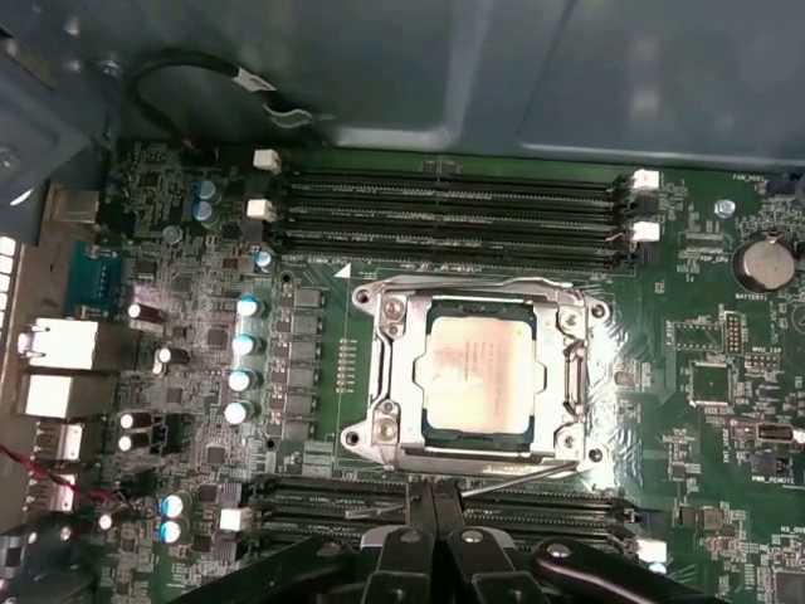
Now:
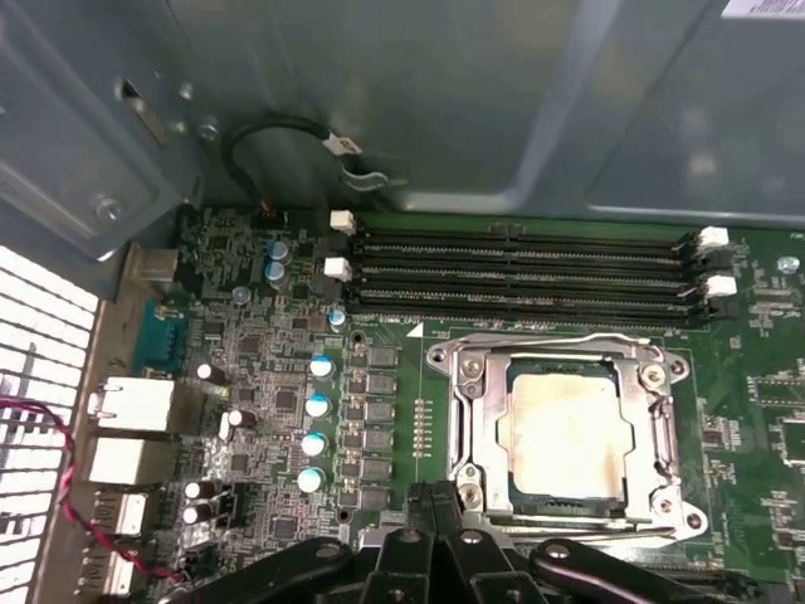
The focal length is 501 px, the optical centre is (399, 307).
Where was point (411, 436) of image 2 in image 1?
[335, 373]
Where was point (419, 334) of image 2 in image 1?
[346, 274]
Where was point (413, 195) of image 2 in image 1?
[344, 131]
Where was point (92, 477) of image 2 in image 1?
[28, 410]
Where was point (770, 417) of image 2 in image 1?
[683, 360]
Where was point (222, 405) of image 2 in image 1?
[156, 342]
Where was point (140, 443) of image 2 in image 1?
[69, 381]
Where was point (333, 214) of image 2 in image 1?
[257, 153]
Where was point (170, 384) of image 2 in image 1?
[94, 325]
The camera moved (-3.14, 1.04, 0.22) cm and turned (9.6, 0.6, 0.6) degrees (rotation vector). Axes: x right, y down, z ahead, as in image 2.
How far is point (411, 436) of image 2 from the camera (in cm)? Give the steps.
Match in image 1: (335, 373)
Lens distortion: small
Without the rotation = (335, 373) rotated by (-9.6, -0.6, -0.6) degrees = (328, 462)
Parallax in x = 328 - 411 = -83 px
Pixels from centre = 328 - 399 = -71 px
Depth = (focal length × move right - pixels from centre × move ahead) / parallax = (501 × (-3.14) - (-71) × 0.22) / (-83) = (-1573.14 - (-15.62)) / (-83) = -1557.52 / (-83) = 18.8 cm
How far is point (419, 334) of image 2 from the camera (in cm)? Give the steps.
Match in image 1: (346, 274)
Lens distortion: small
Without the rotation = (346, 274) rotated by (-9.6, -0.6, -0.6) degrees = (341, 359)
Parallax in x = 341 - 419 = -78 px
Pixels from centre = 341 - 399 = -58 px
Depth = (focal length × move right - pixels from centre × move ahead) / parallax = (501 × (-3.14) - (-58) × 0.22) / (-78) = (-1573.14 - (-12.76)) / (-78) = -1560.38 / (-78) = 20.0 cm
